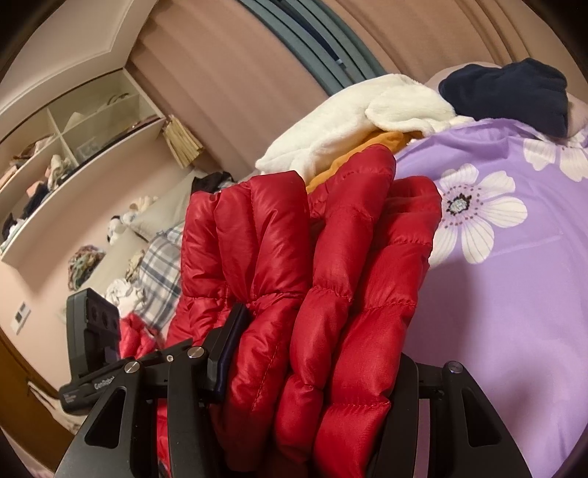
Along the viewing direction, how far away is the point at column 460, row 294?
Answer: 0.187 meters
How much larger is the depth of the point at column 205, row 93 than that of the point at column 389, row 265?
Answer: 1.072 meters
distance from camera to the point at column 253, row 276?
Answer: 0.105 meters
